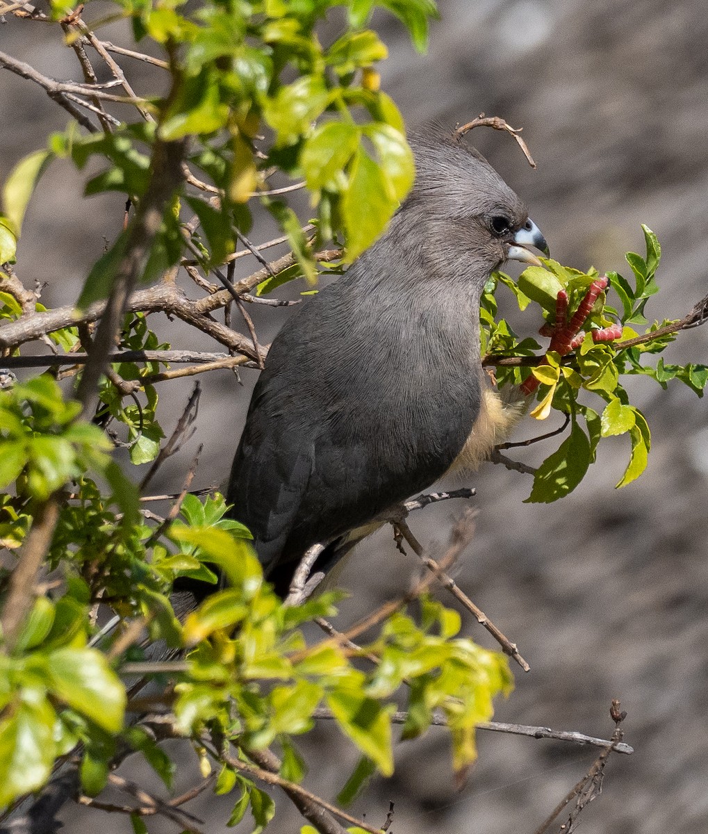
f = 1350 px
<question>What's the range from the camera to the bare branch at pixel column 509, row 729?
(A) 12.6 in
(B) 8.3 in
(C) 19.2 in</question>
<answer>(A)</answer>
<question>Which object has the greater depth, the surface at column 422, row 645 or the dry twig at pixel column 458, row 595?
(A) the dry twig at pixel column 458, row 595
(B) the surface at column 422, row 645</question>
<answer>(A)</answer>
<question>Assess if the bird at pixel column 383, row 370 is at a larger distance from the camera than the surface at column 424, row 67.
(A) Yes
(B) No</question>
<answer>(B)</answer>
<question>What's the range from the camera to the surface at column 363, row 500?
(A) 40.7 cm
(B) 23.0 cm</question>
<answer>(A)</answer>
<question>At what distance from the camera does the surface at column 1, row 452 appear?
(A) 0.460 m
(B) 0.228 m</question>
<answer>(B)</answer>
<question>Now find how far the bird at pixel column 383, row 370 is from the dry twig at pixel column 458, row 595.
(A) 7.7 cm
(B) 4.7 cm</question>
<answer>(A)</answer>
